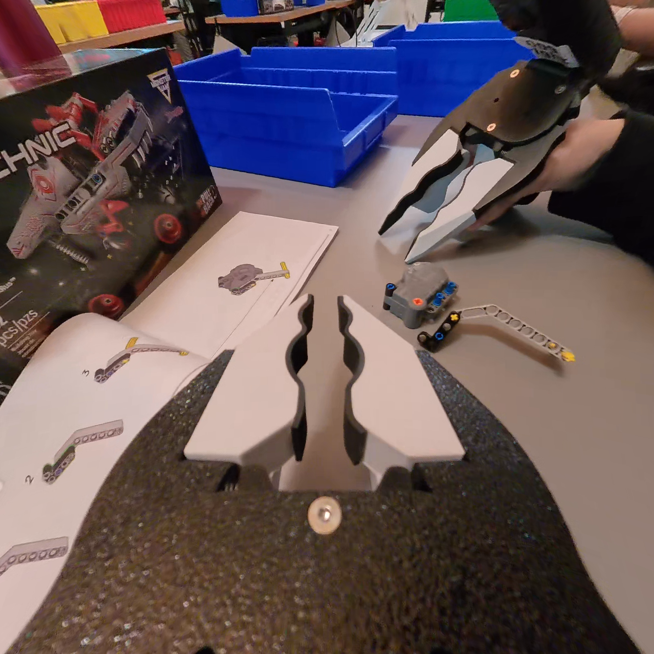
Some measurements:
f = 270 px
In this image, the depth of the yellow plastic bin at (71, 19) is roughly 117.4 centimetres.
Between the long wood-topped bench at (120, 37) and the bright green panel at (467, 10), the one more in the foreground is the bright green panel.
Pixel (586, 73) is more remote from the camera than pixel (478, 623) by 14.9 centimetres.
